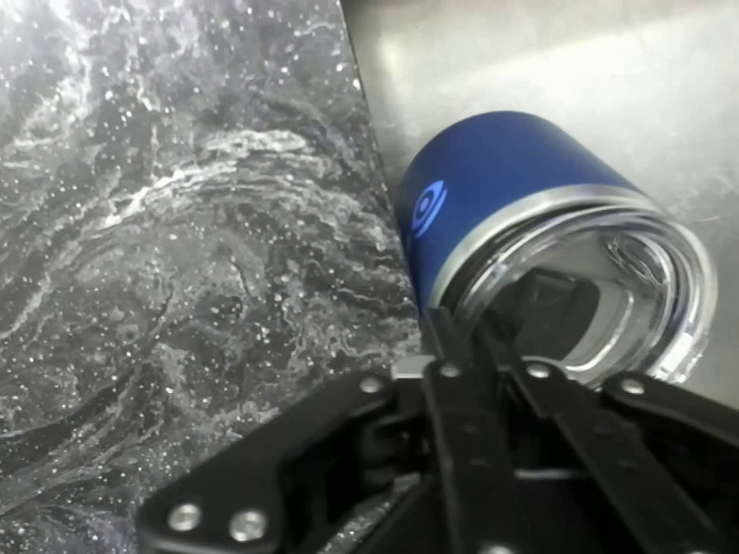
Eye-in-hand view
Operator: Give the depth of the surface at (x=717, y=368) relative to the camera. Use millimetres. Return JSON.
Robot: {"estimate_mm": 349}
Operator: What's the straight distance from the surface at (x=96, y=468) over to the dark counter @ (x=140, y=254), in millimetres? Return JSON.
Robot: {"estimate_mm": 87}
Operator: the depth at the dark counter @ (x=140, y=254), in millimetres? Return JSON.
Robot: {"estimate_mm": 198}
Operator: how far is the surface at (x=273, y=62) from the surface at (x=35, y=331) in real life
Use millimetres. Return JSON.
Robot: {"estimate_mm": 130}
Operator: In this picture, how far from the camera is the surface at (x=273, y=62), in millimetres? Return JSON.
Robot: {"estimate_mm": 183}
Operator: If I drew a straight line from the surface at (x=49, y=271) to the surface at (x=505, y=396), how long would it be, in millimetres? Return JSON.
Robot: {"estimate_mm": 164}
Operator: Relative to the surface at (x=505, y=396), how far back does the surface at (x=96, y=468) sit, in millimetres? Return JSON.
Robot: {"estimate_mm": 84}
